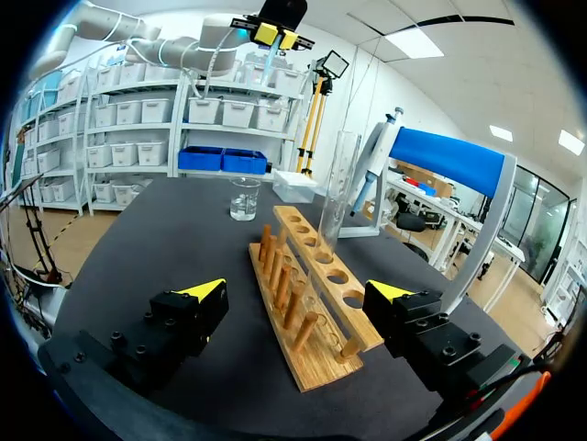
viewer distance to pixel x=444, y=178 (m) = 3.90
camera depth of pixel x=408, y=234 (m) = 2.45
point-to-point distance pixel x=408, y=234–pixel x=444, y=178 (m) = 2.91
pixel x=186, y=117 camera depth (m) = 1.43
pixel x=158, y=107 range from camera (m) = 1.22
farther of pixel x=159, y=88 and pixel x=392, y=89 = pixel x=392, y=89
